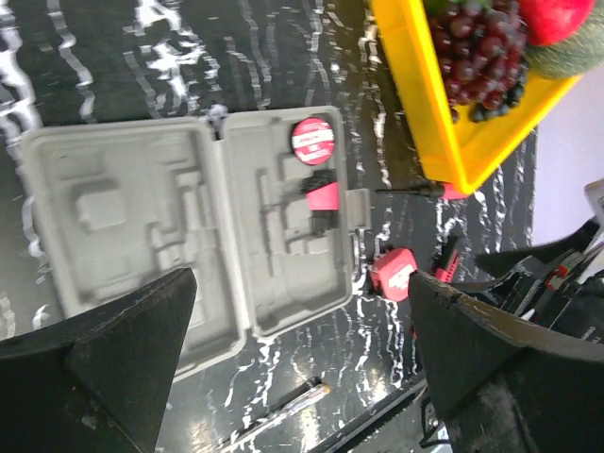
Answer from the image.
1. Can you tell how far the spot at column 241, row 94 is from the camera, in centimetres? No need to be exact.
31 centimetres.
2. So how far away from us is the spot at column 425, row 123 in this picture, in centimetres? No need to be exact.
41 centimetres.
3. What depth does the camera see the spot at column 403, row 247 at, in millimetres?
453 millimetres.
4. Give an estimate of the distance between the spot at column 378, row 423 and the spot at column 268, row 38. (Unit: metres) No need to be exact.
0.49 metres.
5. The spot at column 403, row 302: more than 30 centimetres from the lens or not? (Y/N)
Y.
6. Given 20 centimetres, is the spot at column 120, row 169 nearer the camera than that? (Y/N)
N.
